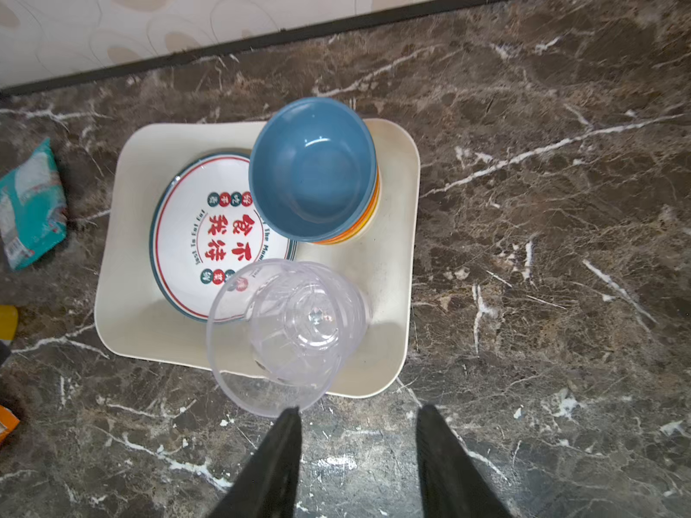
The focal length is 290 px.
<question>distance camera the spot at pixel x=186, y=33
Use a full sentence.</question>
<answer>From the viewpoint of this photo, the spot at pixel x=186, y=33 is 45.9 centimeters away.</answer>
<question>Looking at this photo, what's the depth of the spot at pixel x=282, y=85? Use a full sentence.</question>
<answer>The camera is separated from the spot at pixel x=282, y=85 by 40.9 centimeters.</answer>
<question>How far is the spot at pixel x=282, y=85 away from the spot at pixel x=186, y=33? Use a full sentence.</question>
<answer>The segment joining the spot at pixel x=282, y=85 and the spot at pixel x=186, y=33 has a length of 19.3 centimeters.</answer>
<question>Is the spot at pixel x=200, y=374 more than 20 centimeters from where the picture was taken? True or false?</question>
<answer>True</answer>
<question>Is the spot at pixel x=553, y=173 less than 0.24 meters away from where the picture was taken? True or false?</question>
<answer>False</answer>
